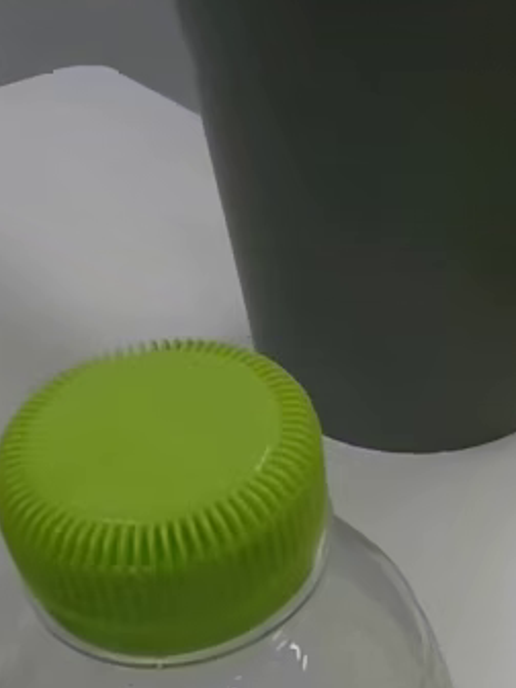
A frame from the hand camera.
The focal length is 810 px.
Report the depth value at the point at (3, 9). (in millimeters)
1615
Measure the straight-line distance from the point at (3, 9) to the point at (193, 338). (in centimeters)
139.1
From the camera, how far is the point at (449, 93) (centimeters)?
25.2
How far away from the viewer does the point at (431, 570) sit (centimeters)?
30.3
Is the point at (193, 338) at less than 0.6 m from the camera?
Yes
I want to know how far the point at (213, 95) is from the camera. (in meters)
0.302
